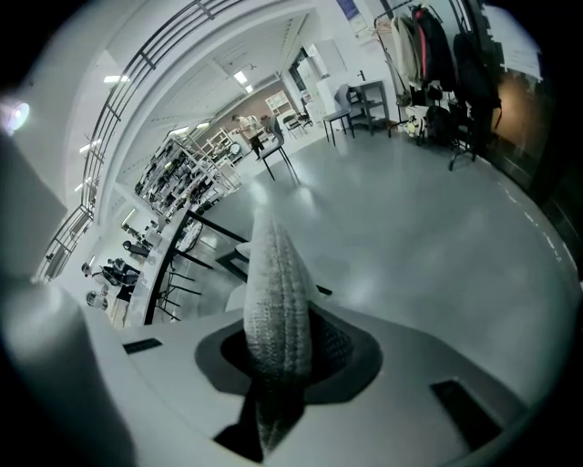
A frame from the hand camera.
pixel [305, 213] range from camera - 127.1 cm.
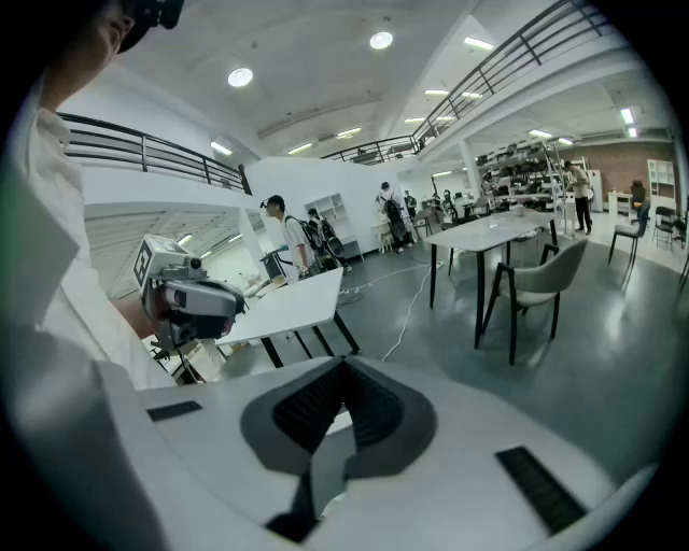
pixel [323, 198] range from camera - 384.1 cm.
